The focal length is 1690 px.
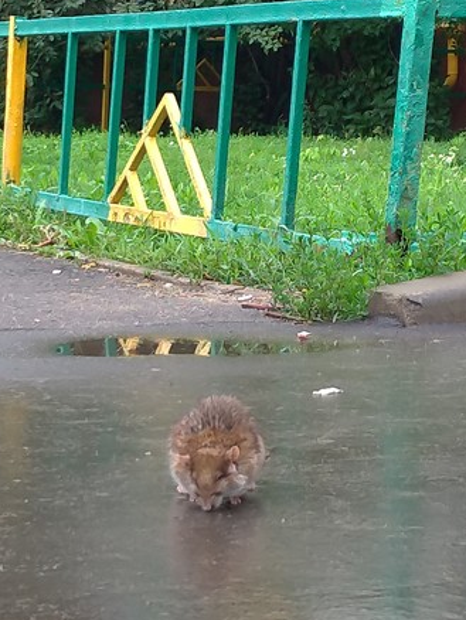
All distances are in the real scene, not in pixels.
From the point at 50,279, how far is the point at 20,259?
0.80 metres

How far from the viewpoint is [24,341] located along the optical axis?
7071 millimetres

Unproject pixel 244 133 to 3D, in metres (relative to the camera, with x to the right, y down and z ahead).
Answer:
(0.15, -2.31, 22.11)

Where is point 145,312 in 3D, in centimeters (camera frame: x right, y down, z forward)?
(-40, 1, 778)

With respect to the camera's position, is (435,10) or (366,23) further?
(366,23)

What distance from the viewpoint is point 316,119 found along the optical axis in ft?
69.9

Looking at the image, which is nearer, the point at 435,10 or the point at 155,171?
the point at 435,10

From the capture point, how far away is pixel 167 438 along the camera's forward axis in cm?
524

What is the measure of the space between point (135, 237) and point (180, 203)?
3.82ft

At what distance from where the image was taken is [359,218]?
29.4 ft

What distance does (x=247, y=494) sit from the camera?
4.57 m

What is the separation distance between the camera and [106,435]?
530 centimetres

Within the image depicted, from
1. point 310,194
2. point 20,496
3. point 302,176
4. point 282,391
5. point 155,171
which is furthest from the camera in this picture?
point 302,176

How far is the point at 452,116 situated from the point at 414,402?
15861mm

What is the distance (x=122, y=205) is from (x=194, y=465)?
5.69 m

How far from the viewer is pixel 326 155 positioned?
16.5 meters

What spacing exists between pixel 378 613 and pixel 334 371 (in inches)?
111

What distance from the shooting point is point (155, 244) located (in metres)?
9.37

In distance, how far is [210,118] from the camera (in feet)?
77.4

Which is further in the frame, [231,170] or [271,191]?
[231,170]

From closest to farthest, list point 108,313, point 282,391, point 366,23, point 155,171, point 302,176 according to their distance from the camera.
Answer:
point 282,391 → point 108,313 → point 155,171 → point 302,176 → point 366,23

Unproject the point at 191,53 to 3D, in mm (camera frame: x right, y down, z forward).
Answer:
(-230, -1438, 9436)

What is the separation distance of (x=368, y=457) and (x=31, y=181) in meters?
7.47
